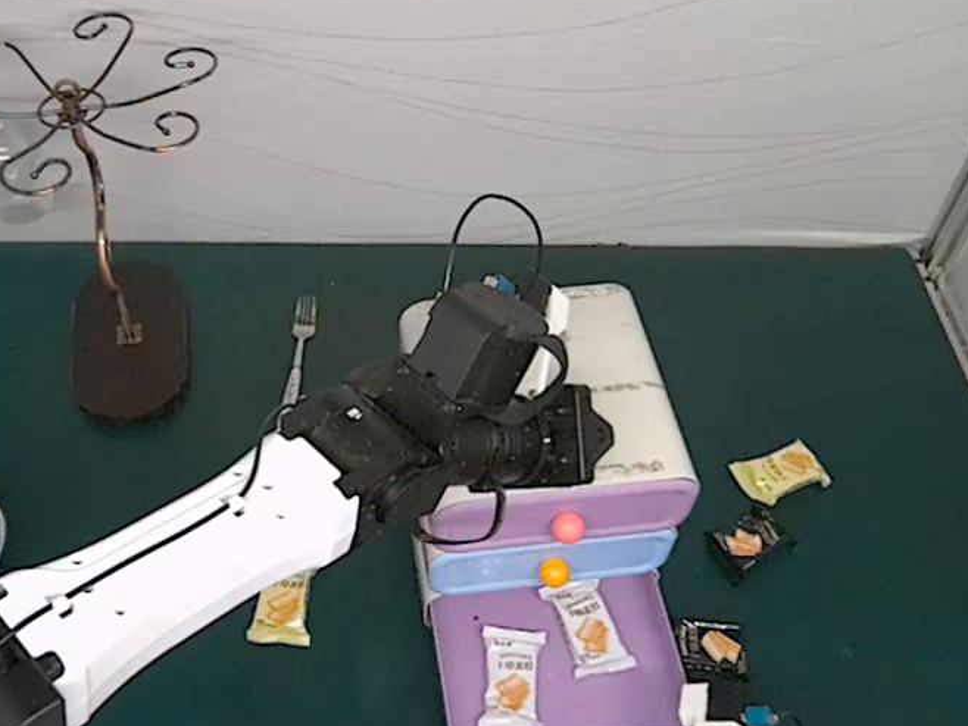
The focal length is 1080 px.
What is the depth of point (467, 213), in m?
0.616
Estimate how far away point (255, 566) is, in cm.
53.9
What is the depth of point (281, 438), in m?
0.571
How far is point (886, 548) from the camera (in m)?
1.000
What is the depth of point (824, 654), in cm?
92.0
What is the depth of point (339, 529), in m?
0.563
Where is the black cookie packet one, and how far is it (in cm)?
(734, 553), 98.4 cm
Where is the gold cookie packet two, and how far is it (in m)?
(770, 478), 1.031 m
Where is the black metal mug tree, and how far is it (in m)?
(128, 334), 1.129 m
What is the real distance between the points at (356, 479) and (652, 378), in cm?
37.0
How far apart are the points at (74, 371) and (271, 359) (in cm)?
20.0
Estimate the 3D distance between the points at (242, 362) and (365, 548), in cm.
56.7
